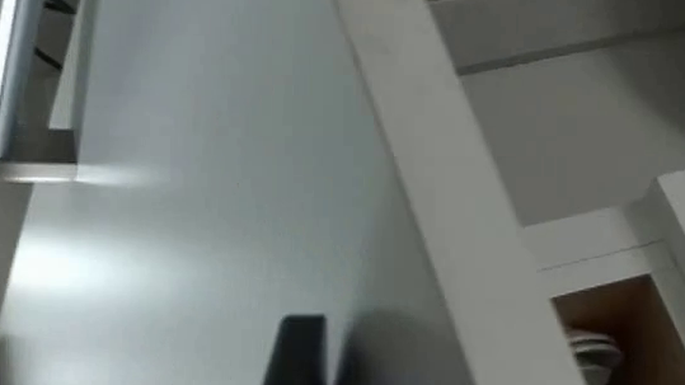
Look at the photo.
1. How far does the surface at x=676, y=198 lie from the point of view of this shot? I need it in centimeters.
Roughly 56.2 centimeters.
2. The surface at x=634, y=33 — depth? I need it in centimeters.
About 113.4 centimeters from the camera.
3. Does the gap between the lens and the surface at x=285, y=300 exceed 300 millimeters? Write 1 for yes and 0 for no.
0
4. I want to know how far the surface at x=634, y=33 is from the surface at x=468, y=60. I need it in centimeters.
It's about 21.4 centimeters.
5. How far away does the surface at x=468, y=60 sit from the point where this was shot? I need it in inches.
Estimated at 43.4 inches.
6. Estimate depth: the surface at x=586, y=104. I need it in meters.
The camera is 1.093 meters from the surface at x=586, y=104.
